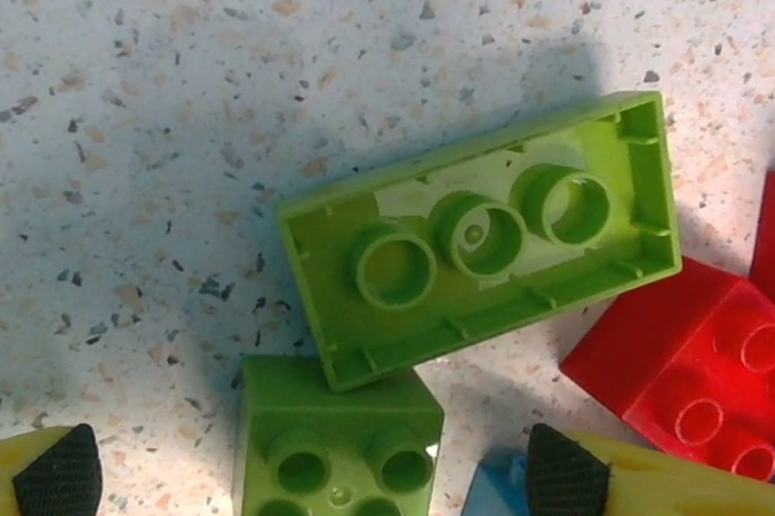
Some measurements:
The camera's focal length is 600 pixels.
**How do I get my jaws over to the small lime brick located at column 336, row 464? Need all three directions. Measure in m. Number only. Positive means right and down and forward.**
[0.004, 0.005, 0.004]

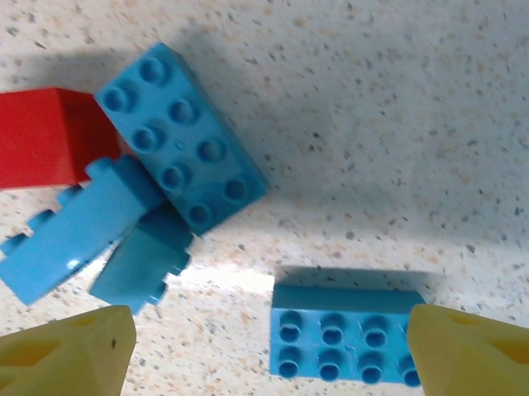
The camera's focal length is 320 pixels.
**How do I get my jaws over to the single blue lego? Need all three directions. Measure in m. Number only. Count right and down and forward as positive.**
[0.028, 0.029, 0.019]

